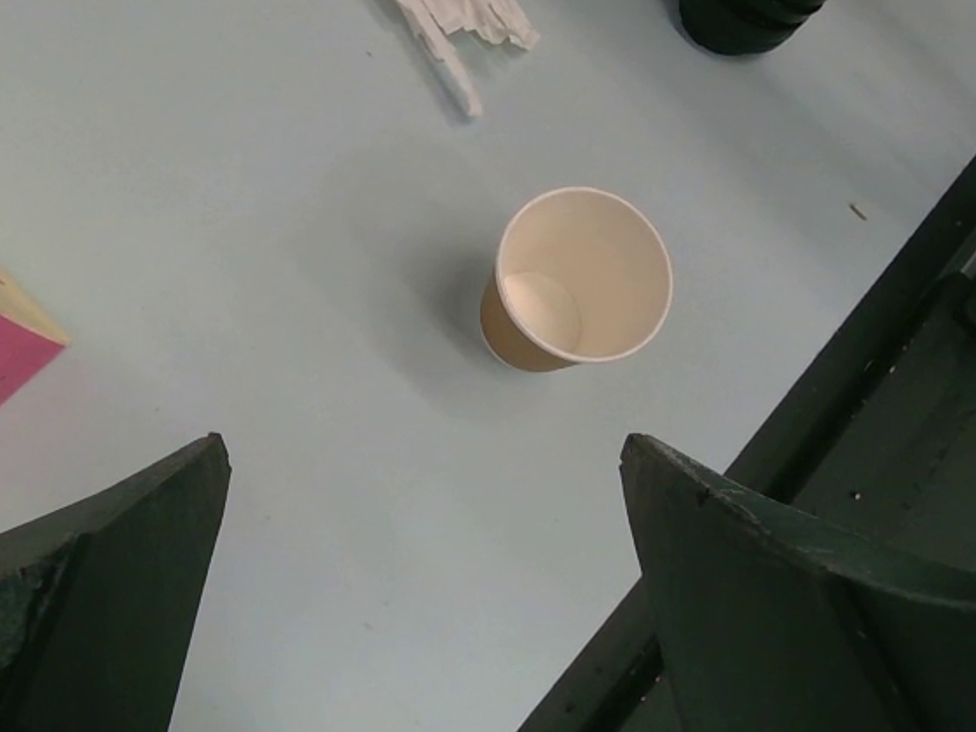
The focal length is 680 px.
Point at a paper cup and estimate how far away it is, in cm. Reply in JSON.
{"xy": [573, 282], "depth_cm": 40.8}
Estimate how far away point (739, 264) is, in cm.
44.6
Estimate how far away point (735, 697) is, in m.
0.096
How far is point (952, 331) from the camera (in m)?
0.460
